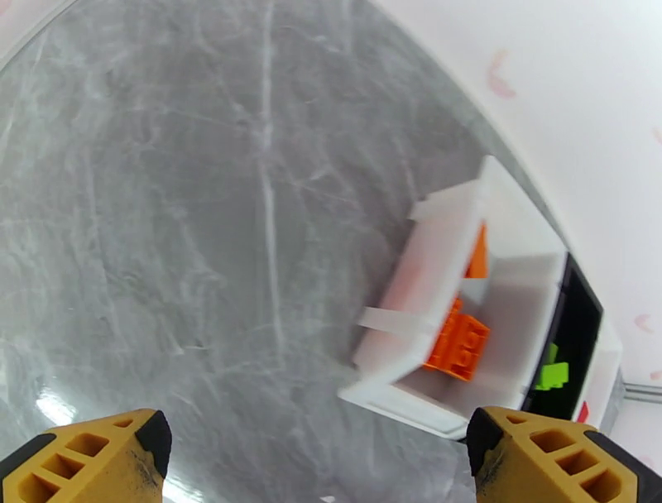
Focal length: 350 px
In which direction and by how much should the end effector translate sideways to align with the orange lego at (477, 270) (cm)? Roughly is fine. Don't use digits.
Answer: Right twelve centimetres
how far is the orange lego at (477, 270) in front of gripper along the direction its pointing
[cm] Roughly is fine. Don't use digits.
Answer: Sixteen centimetres
